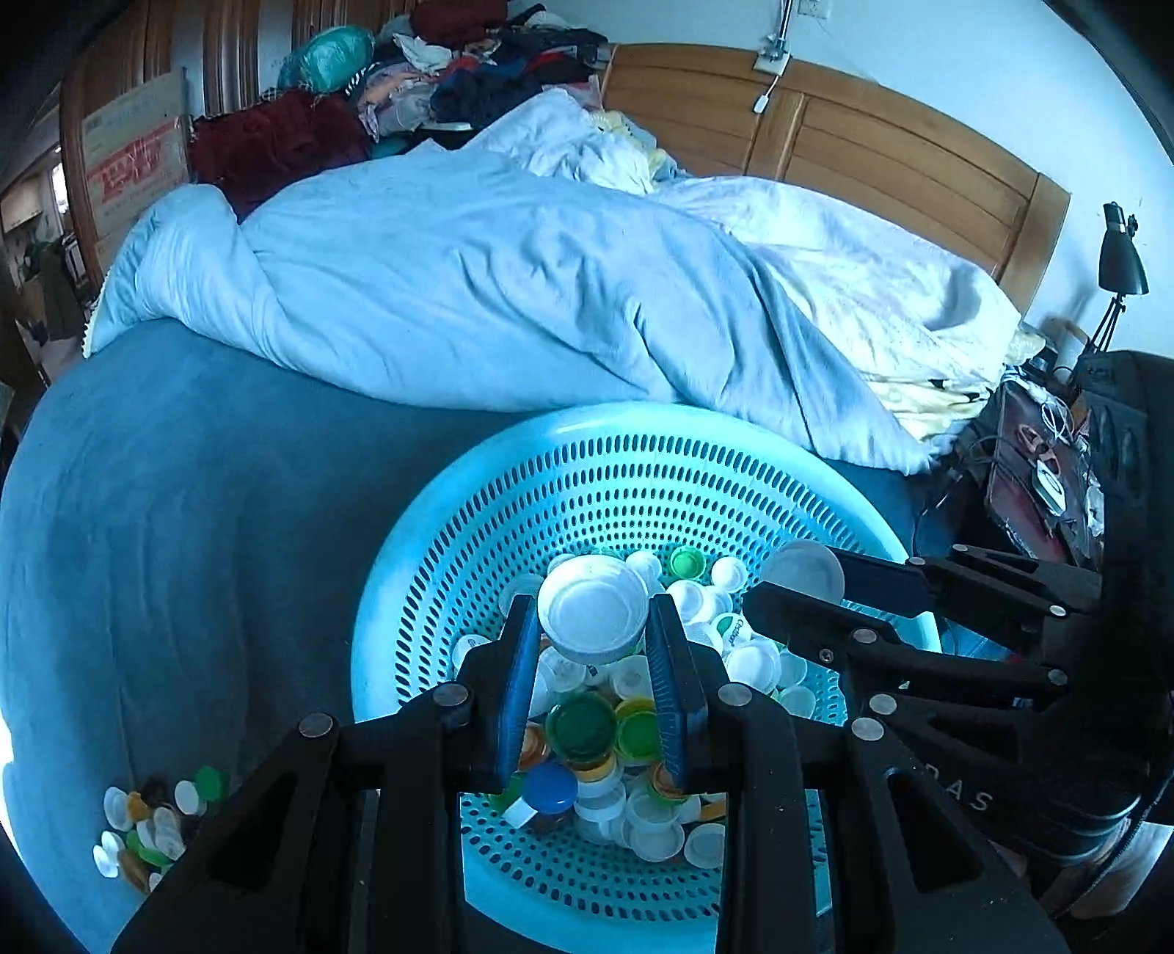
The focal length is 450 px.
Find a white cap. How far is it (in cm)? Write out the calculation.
Location: (593, 607)
Endpoints: (537, 596), (644, 621)
Span in pixels = √((644 - 537)² + (621 - 596)²) = 110 px
True span ≈ 2.9 cm
Distance = focal length × true span / span in pixels = 450 × 2.9 / 110 = 11.9 cm
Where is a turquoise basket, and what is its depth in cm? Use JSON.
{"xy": [513, 499], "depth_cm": 31.7}
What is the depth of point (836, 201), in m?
0.633
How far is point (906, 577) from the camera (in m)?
0.130
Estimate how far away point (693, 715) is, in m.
0.075
